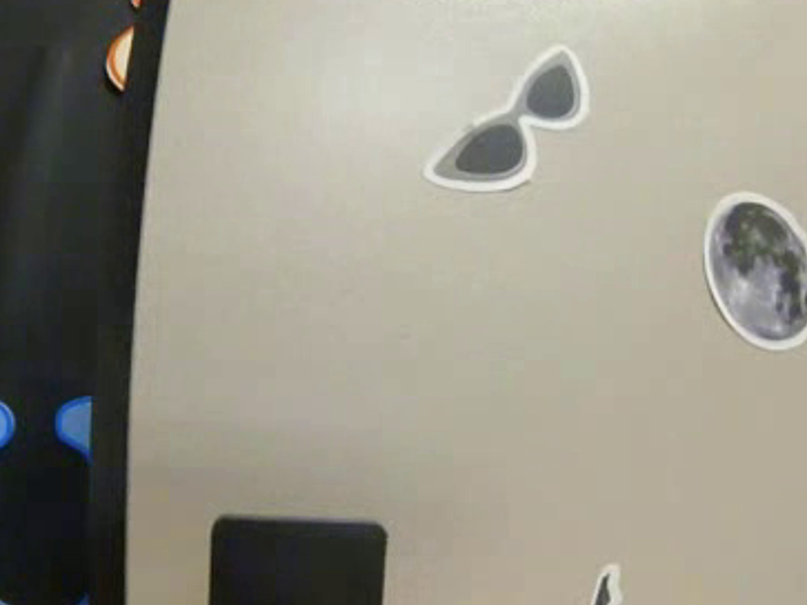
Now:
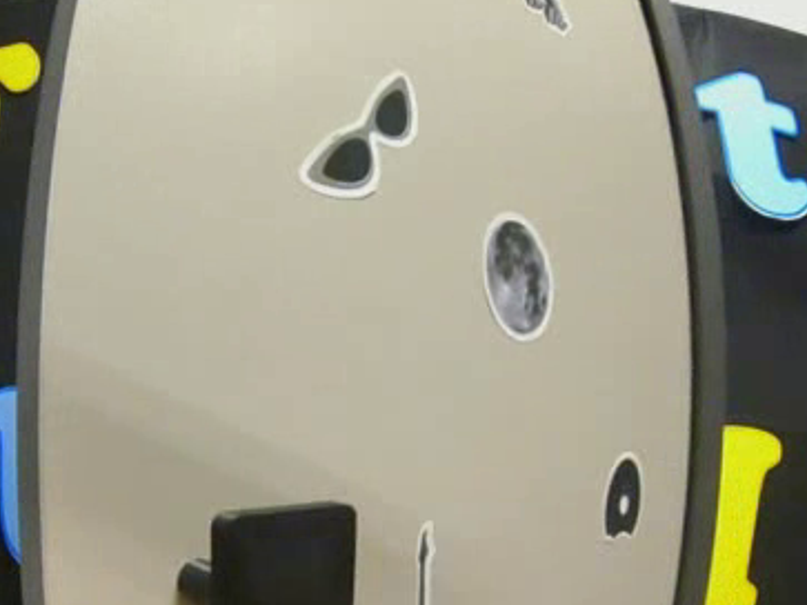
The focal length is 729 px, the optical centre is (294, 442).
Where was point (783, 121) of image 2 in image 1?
out of view
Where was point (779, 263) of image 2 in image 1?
out of view
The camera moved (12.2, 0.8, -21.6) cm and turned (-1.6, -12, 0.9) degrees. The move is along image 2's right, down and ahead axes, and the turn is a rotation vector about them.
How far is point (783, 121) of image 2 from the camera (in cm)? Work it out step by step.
In image 1: out of view, so can't triangulate
Depth by eye ≈ 75.7 cm
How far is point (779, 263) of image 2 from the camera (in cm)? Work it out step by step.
In image 1: out of view, so can't triangulate
Depth by eye ≈ 78.3 cm
